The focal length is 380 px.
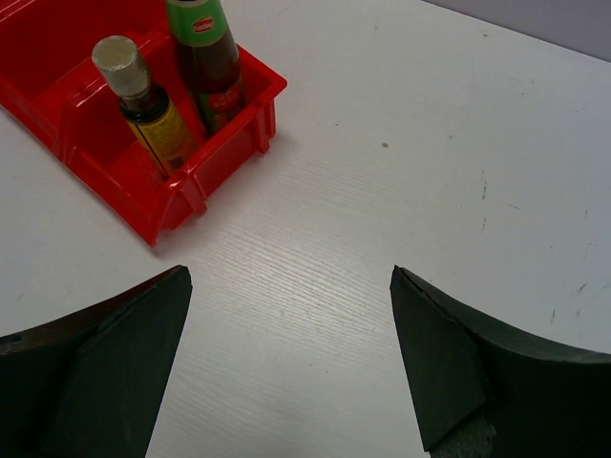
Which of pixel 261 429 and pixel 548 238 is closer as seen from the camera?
pixel 261 429

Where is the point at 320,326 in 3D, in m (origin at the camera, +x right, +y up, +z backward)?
(0.013, -0.082, -0.334)

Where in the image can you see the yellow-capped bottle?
[153,114]

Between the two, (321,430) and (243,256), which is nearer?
(321,430)

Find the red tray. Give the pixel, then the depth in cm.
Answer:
[224, 157], 33.3 cm

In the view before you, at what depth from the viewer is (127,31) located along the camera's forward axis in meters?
0.425

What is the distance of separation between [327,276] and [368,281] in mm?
38

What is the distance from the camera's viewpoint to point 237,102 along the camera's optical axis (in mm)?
330

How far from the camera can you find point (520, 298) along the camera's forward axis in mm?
348

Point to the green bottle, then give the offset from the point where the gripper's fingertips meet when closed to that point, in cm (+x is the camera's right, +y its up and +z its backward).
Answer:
(210, 57), offset (-6.5, 15.0, -13.0)

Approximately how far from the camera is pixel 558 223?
0.374 meters

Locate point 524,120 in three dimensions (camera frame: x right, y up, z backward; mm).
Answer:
(244, 127, -413)

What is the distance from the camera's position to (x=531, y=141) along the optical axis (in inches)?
15.93

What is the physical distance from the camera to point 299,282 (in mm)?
346

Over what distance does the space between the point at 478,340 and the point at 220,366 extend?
0.280m

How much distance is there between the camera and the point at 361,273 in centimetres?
35.1

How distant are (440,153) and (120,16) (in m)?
0.381

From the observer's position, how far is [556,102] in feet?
1.387

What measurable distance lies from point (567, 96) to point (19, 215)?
1.961 feet
